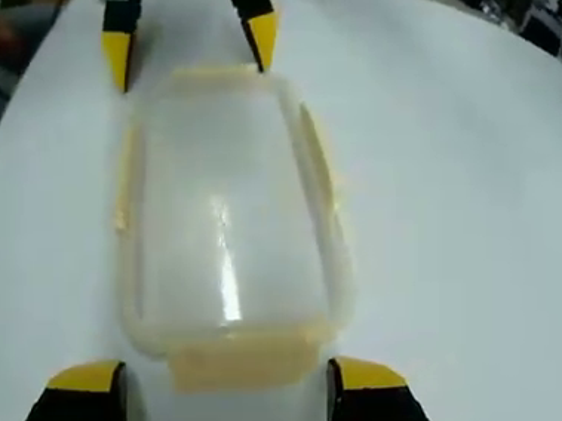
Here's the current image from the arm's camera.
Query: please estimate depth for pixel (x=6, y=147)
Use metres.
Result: The camera is 0.160 metres from pixel (x=6, y=147).
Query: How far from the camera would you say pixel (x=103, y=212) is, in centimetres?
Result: I'd say 15.1 centimetres.
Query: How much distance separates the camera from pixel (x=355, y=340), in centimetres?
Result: Roughly 14.1 centimetres.
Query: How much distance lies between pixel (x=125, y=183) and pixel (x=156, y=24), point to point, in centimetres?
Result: 19.5 centimetres
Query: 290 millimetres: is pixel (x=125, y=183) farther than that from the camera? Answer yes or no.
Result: No.
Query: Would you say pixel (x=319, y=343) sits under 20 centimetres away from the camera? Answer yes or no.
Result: Yes.
